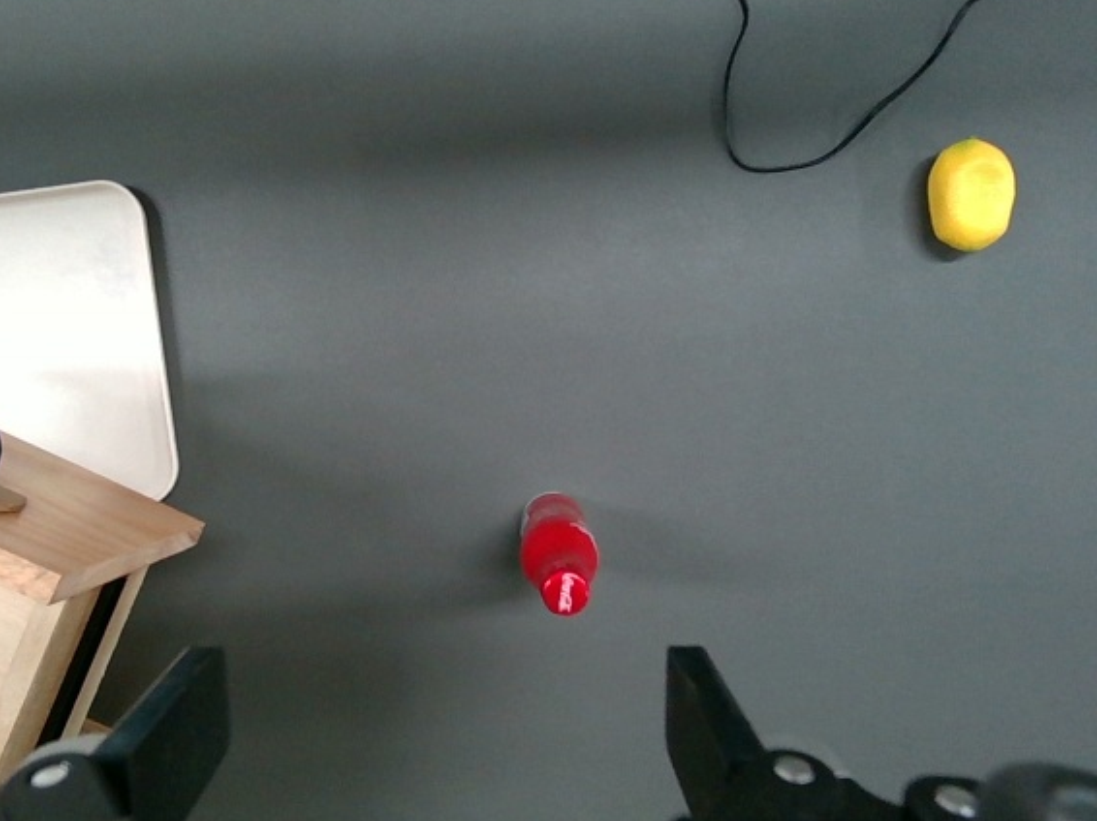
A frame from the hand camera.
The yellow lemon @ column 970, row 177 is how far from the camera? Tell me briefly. It's about 54.5 cm away.
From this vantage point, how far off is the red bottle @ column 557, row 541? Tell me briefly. Roughly 47.8 cm.
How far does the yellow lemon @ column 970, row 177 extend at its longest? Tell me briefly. 8.3 cm or so.
